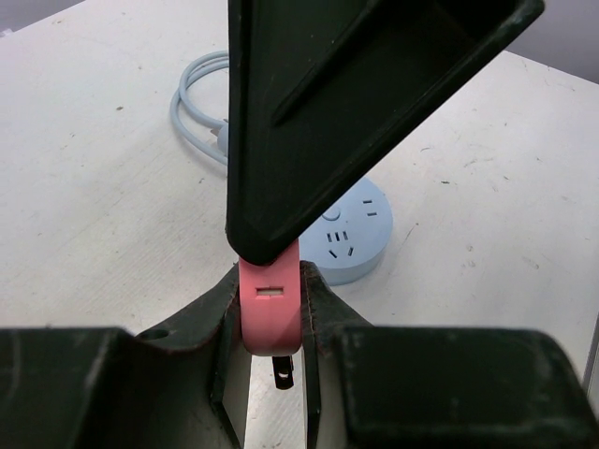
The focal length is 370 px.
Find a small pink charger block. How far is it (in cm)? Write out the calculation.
Position in the image: (269, 289)
Edges: (240, 299), (299, 298)
Size in pixels = √((299 - 240)² + (299 - 298)²) = 59 px
True size ≈ 1.6 cm
Distance = focal length · true size / size in pixels = 370 · 1.6 / 59 = 10.0 cm
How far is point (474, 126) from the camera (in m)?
0.402
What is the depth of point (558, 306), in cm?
29.0
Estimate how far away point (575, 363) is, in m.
0.266
